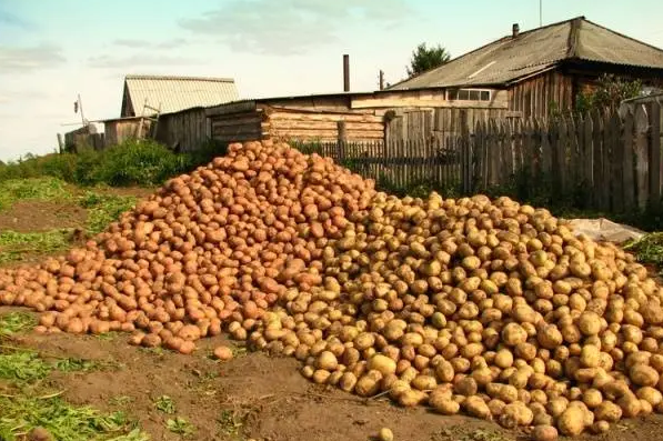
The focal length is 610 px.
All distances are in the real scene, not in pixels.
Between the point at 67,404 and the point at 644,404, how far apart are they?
341 centimetres

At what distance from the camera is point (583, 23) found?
25455 mm

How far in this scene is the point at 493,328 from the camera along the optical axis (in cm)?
432

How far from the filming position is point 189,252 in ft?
20.6

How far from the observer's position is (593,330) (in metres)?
4.08

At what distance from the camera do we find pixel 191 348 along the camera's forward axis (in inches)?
198

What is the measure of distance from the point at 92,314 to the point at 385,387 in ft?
9.92

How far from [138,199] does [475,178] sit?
772cm

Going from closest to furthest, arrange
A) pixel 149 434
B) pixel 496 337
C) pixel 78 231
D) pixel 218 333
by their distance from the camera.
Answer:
pixel 149 434
pixel 496 337
pixel 218 333
pixel 78 231

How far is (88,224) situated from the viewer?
11144 mm

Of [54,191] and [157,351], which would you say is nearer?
[157,351]

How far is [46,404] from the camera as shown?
3490 mm

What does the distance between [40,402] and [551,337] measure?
3.19 m

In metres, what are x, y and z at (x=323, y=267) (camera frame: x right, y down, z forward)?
(-0.08, 0.45, 5.94)

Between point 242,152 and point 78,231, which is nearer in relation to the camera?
point 242,152

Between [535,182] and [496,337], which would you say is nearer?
[496,337]

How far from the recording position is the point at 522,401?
379cm

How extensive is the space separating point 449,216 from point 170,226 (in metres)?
3.03

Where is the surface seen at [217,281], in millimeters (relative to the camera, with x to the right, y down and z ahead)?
(-1094, 584, 5877)

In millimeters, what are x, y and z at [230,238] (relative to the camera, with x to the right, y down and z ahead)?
(-1060, 186, 6444)

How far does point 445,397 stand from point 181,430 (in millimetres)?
1614

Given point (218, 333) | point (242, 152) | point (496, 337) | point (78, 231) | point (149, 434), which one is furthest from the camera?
point (78, 231)

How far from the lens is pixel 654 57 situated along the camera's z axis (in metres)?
24.0
